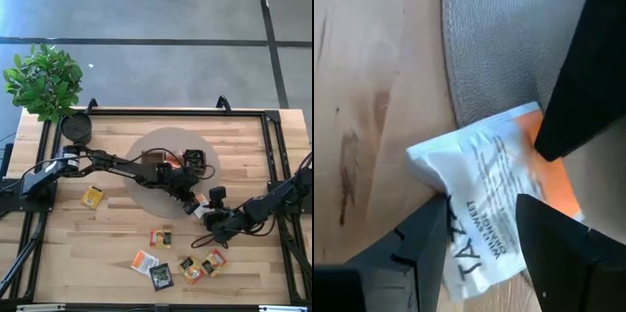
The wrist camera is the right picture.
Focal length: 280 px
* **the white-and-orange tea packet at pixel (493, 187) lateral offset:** 0.4 centimeters right
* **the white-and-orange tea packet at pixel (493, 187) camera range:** 11.3 centimeters
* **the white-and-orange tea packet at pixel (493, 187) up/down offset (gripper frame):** 0.4 centimeters up
